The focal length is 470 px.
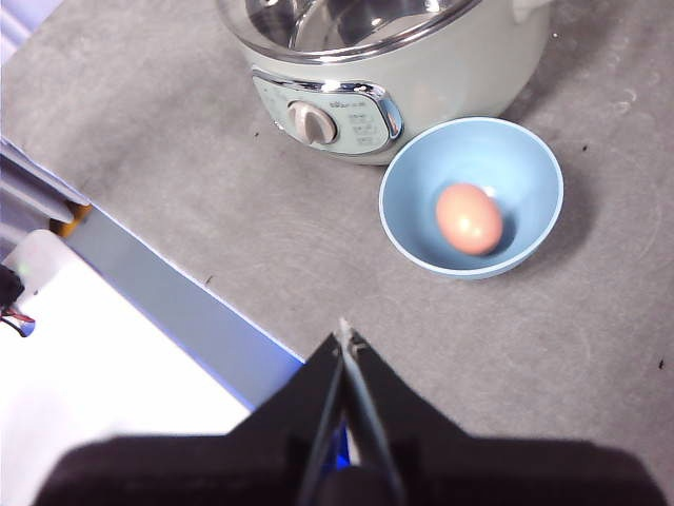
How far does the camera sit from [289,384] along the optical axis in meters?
0.097

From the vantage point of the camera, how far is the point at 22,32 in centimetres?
122.4

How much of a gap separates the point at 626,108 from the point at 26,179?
163.1cm

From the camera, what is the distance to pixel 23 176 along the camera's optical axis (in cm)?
146.1

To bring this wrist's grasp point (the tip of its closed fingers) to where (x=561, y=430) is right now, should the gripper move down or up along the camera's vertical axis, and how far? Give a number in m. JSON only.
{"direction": "down", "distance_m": 0.085}

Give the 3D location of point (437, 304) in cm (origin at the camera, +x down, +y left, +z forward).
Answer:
(3.9, -6.9, 35.4)

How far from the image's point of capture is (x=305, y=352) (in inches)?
14.61

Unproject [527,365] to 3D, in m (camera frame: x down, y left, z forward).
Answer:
(0.076, -0.121, 0.318)

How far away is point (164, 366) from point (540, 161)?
34.4cm

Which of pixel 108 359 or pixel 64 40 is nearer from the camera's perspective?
pixel 108 359

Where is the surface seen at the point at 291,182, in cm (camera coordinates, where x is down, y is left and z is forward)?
(-6.4, 5.1, 44.3)

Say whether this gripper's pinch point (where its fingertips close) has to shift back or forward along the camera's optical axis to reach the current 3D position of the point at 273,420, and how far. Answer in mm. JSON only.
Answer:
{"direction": "back", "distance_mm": 50}

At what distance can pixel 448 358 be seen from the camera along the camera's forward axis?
1.101 feet

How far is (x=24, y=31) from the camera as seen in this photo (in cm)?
122.8

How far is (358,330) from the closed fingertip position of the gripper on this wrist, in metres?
0.234

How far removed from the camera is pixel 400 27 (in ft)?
1.498

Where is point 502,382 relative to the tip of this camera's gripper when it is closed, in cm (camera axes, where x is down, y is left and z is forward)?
(6.2, -10.5, 18.5)

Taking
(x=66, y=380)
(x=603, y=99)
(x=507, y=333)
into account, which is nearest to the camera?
(x=507, y=333)

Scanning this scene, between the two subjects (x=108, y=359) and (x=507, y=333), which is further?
(x=108, y=359)

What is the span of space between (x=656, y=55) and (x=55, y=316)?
589 mm

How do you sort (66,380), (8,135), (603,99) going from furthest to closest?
1. (8,135)
2. (66,380)
3. (603,99)

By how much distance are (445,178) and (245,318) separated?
0.200 meters

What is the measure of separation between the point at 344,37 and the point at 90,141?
12.81 inches

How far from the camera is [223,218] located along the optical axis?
45.1 cm

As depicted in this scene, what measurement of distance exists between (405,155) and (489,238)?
0.085m

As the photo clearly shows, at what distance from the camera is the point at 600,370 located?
303 mm

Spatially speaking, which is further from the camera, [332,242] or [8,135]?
[8,135]
